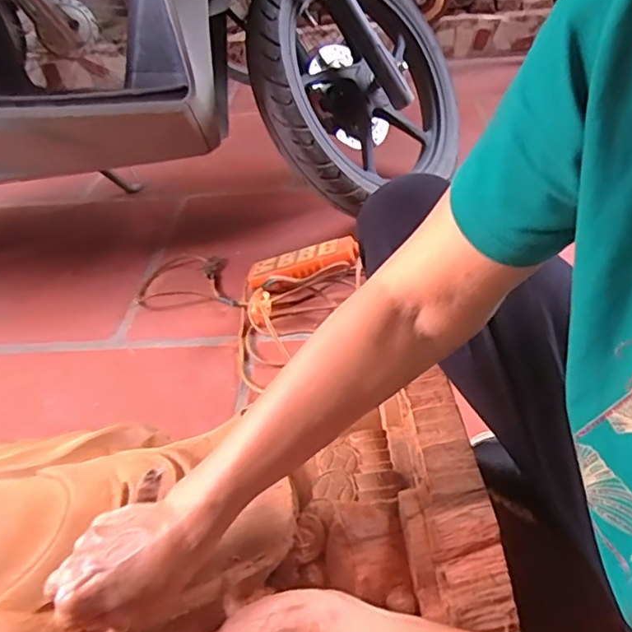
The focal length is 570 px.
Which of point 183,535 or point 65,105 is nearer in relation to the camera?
point 183,535

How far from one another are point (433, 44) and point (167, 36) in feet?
1.968

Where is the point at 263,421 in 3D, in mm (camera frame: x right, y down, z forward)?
(-35, 71, 388)

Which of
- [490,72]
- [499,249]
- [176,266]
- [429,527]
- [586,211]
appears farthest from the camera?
[490,72]

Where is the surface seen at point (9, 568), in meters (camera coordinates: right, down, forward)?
(-0.248, 0.203, 0.481)

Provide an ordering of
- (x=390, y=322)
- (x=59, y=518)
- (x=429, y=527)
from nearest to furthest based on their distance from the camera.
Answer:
(x=390, y=322) < (x=429, y=527) < (x=59, y=518)

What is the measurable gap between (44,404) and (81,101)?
457 mm

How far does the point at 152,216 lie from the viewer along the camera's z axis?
4.215 feet

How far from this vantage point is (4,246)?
1.233 meters

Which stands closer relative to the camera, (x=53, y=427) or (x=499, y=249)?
(x=499, y=249)

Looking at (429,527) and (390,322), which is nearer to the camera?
(390,322)

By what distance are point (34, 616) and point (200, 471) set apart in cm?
19.4

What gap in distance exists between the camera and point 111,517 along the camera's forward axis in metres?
0.428

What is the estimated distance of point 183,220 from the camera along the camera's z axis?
1243mm

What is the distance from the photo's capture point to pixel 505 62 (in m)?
1.743

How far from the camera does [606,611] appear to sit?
542 mm

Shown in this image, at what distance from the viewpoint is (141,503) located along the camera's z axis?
43.5 centimetres

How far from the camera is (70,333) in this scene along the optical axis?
3.278ft

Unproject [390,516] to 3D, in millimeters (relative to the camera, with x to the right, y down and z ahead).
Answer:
(58, 155, 449)

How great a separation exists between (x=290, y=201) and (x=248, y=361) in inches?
19.77

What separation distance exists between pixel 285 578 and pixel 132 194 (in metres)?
1.127

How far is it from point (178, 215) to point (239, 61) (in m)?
0.675

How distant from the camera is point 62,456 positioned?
57.4cm
